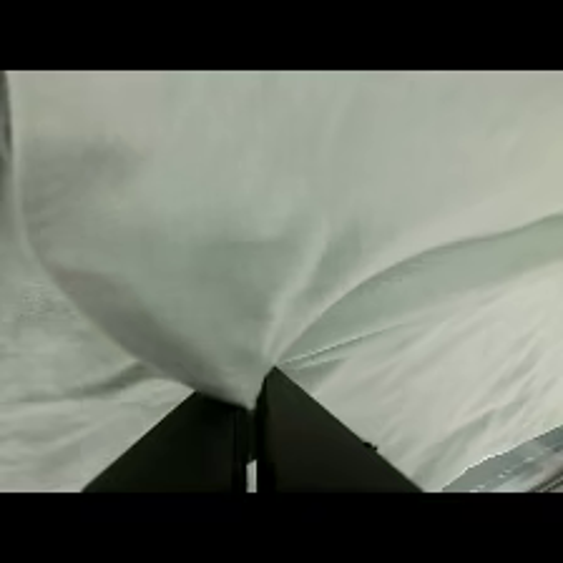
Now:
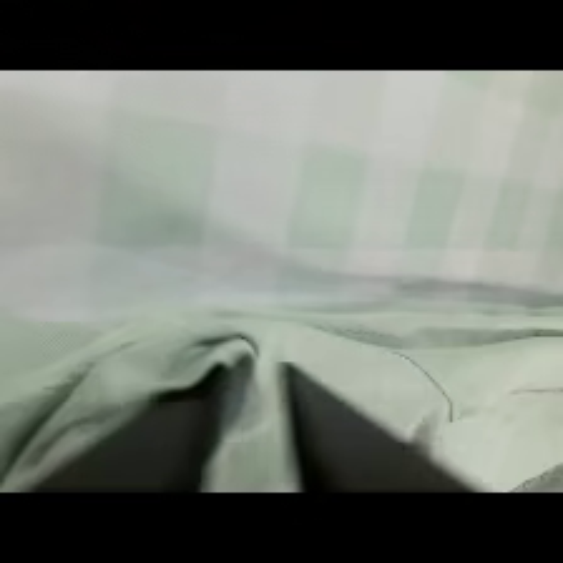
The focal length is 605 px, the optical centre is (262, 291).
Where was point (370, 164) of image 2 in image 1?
out of view
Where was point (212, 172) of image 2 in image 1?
out of view
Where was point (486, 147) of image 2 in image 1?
out of view
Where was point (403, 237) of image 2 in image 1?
out of view
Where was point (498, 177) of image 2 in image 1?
out of view
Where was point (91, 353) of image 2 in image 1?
out of view
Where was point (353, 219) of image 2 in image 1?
out of view
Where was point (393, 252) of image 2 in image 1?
out of view
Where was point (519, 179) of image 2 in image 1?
out of view
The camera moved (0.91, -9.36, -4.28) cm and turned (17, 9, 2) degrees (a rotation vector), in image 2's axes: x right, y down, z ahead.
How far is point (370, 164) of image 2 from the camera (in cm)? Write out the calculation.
Match in image 1: out of view, so can't triangulate
Depth by eye ≈ 25.0 cm
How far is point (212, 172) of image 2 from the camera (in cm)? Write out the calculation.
Match in image 1: out of view, so can't triangulate
Depth by eye ≈ 19.9 cm
